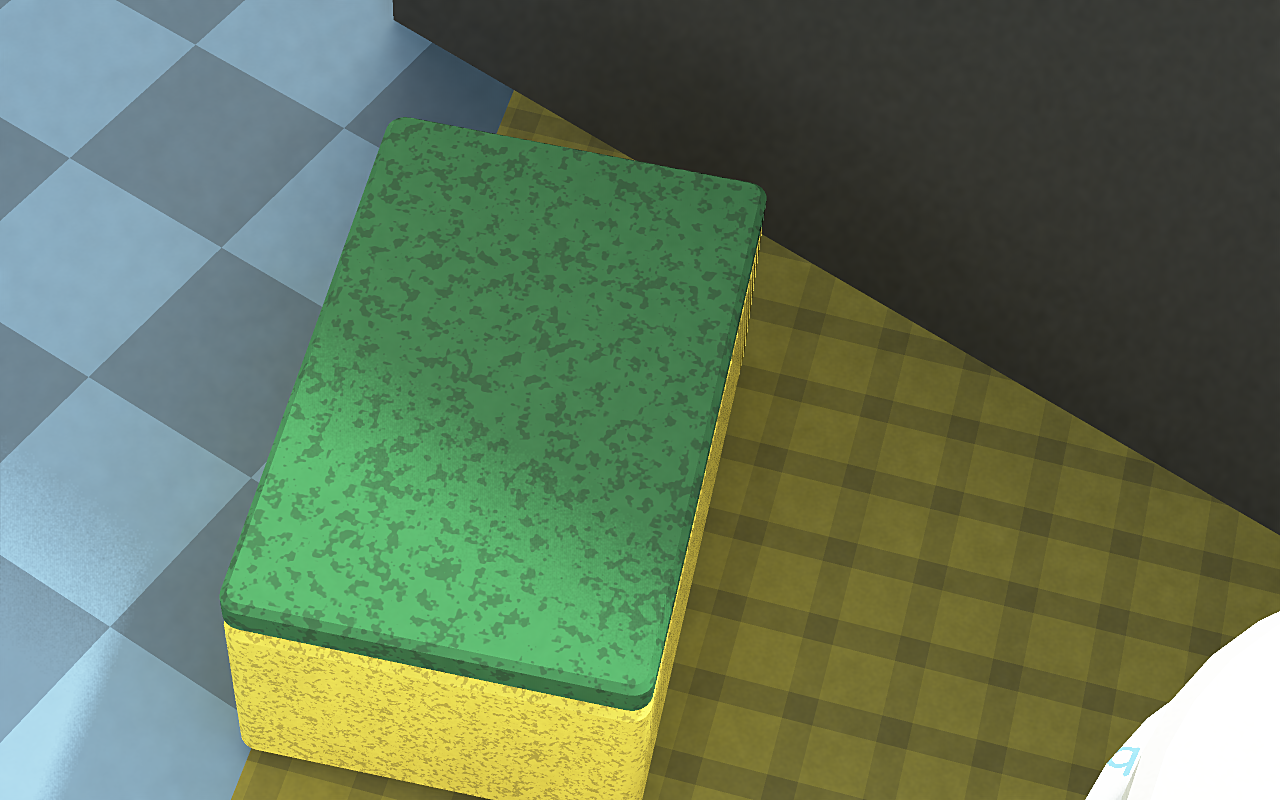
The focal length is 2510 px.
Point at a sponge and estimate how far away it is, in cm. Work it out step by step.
Pixel: (495, 469)
Opposite edges: (411, 782), (556, 145)
Size in the image = sqrt((556 - 411)**2 + (782 - 145)**2) = 653 px
Physical size ~ 9.5 cm
Depth = focal length * physical size / size in the image = 2510 * 9.5 / 653 = 36.5 cm
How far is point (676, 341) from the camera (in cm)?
35.2
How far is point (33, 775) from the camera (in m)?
0.35
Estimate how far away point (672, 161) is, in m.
0.42
